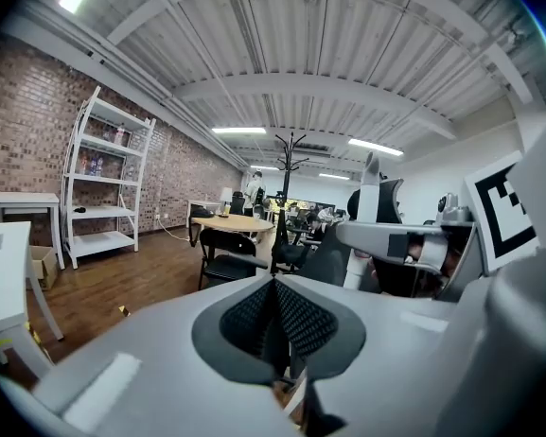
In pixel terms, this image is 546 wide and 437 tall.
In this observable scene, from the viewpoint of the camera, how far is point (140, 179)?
1494 millimetres

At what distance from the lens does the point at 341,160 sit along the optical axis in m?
4.521

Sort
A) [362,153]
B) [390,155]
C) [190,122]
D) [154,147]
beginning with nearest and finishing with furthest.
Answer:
[154,147] → [190,122] → [390,155] → [362,153]

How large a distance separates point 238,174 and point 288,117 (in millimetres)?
3760

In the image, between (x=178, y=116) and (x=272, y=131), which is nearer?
(x=178, y=116)

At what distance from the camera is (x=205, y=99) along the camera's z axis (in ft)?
7.122

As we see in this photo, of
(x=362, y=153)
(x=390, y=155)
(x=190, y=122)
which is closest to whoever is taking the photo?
(x=190, y=122)

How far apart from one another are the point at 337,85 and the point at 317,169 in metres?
3.538

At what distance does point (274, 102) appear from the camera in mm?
2263

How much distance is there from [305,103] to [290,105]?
11.36 inches

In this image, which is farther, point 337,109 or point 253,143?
point 253,143

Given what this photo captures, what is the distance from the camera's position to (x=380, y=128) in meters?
2.297

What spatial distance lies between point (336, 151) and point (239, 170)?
3.958 meters

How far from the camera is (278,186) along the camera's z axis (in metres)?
5.148

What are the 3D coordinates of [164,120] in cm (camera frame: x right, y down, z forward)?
(-213.1, -188.3, 199.3)

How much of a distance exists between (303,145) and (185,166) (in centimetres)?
330.1

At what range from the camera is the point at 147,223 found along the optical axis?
7.276 ft

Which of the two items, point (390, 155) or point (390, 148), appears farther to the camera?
point (390, 155)

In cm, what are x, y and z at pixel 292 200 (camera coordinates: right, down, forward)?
(72.8, -67.3, 514.3)

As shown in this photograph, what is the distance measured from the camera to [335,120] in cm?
251.0

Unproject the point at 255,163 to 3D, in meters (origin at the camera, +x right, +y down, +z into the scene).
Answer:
(-0.690, -2.129, 5.200)

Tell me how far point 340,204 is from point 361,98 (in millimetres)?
3968

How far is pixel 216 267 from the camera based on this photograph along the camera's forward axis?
3.858 ft
